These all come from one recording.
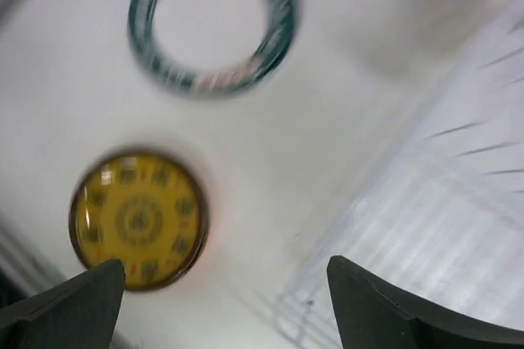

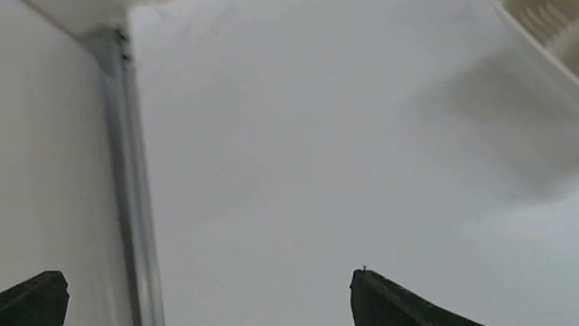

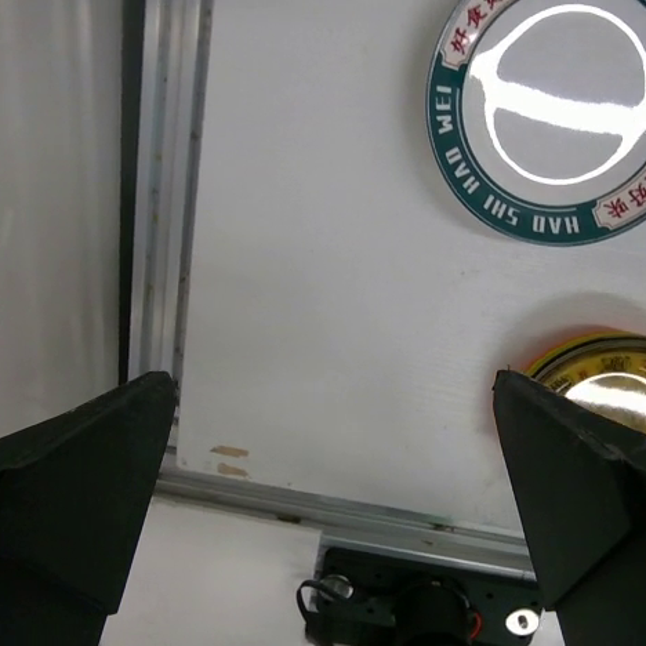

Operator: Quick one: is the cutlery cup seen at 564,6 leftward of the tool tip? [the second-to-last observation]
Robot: No.
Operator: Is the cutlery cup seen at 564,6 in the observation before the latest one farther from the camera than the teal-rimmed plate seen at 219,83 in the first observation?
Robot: No.
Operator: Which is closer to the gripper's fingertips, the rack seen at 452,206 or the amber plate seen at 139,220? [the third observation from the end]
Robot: The amber plate.
